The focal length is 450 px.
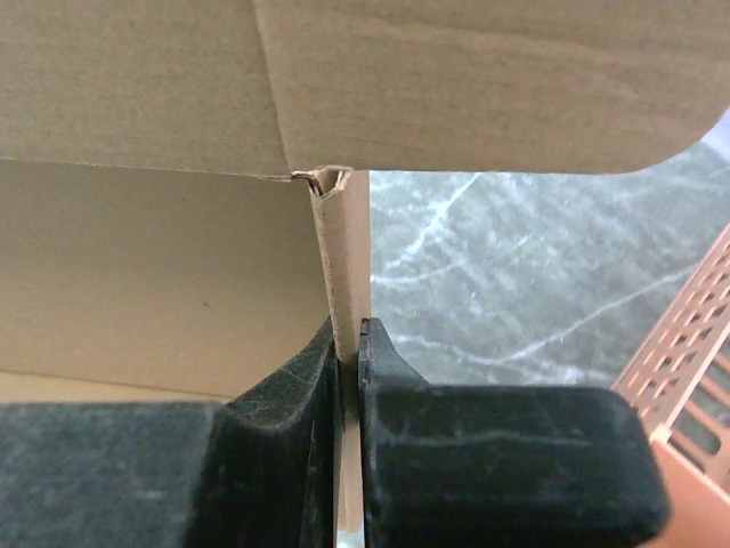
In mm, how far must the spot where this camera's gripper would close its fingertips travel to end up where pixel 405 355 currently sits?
160

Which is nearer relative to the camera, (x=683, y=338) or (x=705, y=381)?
(x=683, y=338)

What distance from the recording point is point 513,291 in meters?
0.330

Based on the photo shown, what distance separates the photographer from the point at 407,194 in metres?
0.362

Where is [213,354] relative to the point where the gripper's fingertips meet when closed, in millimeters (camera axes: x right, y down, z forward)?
(-69, 21, 53)

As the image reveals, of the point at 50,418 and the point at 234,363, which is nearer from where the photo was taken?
the point at 50,418

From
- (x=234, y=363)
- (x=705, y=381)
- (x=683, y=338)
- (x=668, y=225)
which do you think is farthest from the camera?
(x=668, y=225)

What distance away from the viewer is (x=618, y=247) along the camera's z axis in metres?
0.353

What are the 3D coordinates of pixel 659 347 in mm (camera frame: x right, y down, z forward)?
(186, 50, 289)

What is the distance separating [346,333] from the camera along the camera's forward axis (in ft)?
0.351

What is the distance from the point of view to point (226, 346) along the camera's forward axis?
0.198 m

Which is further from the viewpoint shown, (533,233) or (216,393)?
(533,233)

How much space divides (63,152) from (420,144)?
2.54 inches

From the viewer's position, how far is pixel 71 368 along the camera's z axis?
224mm

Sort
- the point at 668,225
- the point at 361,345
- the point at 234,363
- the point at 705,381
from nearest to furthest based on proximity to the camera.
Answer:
the point at 361,345 → the point at 234,363 → the point at 705,381 → the point at 668,225

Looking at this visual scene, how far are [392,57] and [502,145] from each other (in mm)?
21

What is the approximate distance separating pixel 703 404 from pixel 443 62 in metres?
0.340

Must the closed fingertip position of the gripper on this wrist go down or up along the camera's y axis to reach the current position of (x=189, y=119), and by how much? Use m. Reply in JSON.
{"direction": "up", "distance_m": 0.042}

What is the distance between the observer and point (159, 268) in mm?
173

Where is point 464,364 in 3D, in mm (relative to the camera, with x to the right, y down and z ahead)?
(62, 63, 303)

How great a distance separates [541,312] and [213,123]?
29.6 cm

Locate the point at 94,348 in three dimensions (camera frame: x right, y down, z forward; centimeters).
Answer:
(-13.3, 3.7, 21.2)

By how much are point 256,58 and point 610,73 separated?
0.050m

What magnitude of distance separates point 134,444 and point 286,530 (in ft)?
0.112

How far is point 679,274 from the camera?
0.347m

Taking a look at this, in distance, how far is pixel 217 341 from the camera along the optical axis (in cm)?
19.6

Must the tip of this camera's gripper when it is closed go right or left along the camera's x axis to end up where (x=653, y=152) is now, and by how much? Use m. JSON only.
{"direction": "right", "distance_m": 0.046}
